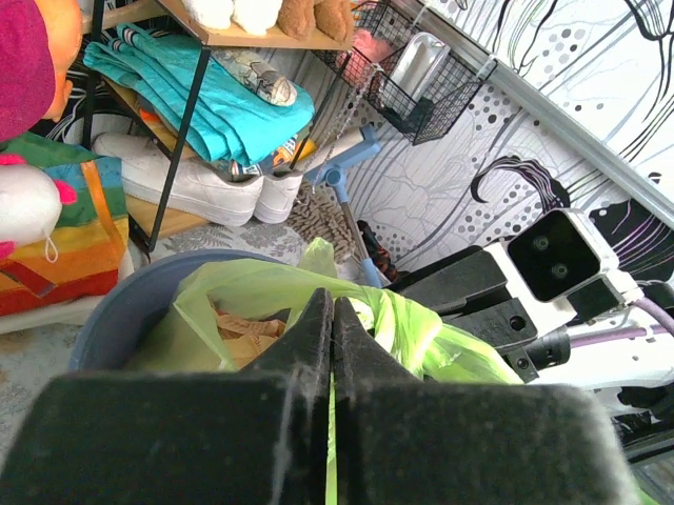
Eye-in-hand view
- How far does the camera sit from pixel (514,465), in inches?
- 1.2 in
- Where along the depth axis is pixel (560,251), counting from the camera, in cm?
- 21.6 cm
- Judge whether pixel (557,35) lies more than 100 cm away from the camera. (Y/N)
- N
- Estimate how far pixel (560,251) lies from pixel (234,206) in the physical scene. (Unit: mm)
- 589 mm
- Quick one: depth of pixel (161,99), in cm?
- 53.4 cm
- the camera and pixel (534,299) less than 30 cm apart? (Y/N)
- Y
